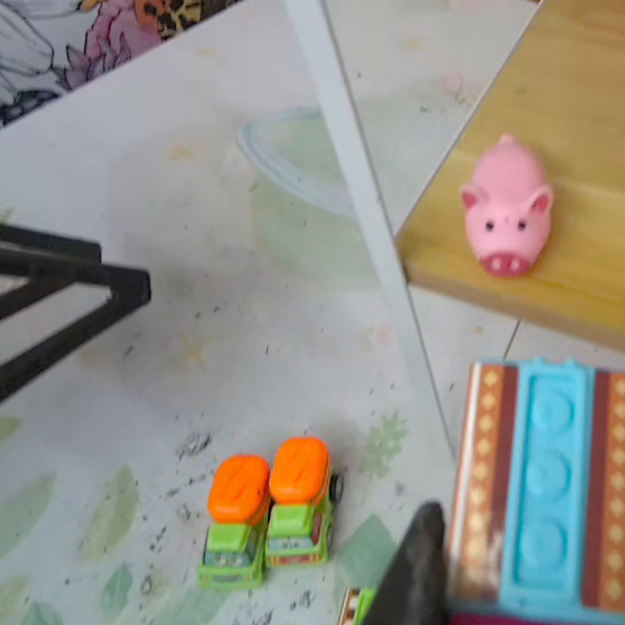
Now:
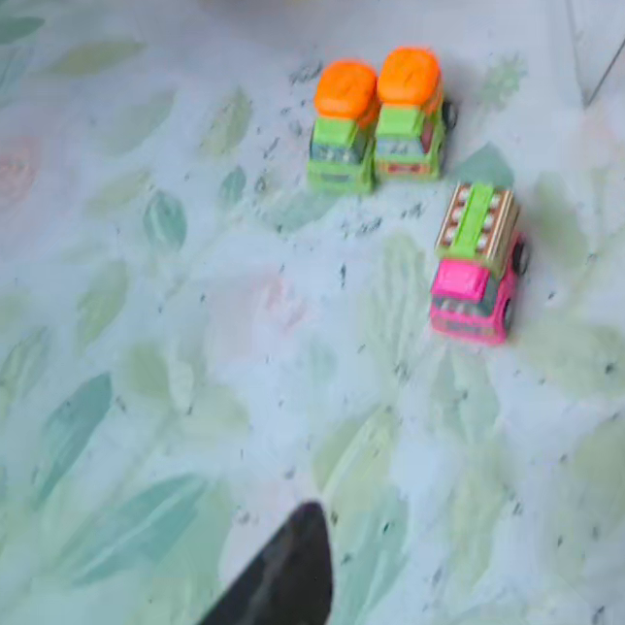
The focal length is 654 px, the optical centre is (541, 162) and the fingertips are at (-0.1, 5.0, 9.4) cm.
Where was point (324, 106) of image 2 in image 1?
[217, 511]
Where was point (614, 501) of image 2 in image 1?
out of view
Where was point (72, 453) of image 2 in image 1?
out of view
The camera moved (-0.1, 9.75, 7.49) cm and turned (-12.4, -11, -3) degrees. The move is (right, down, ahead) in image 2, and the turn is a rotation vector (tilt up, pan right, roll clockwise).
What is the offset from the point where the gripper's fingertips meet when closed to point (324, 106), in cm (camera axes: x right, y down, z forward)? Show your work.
Match in image 1: (217, 511)
Lens distortion: small, but non-square pixels can throw off triangulation
Depth by eye ≈ 28.1 cm
Right of the camera = (x − centre x) × depth ÷ focal length = (324 − 541) × 28.1 ÷ 654 = -9.3 cm
Down from the camera = (y − centre y) × depth ÷ focal length = (106 − 162) × 28.1 ÷ 654 = -2.4 cm
From the fingertips = (right, down, depth) − fingertips = (-9.3, -2.4, 28.1) − (-0.1, 5.0, 9.4) = (-9.2, -7.4, 18.7) cm
Is that point where the fingertips would close? no
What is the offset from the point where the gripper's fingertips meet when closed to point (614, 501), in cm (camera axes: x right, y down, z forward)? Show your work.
Match in image 1: out of view, so can't triangulate
Depth by eye ≈ 21.7 cm
Right of the camera ≈ 2.4 cm
Down from the camera ≈ 10.5 cm
From the fingertips = (right, down, depth) − fingertips = (2.4, 10.5, 21.7) − (-0.1, 5.0, 9.4) = (2.5, 5.5, 12.3) cm
Is that point where the fingertips would close? no
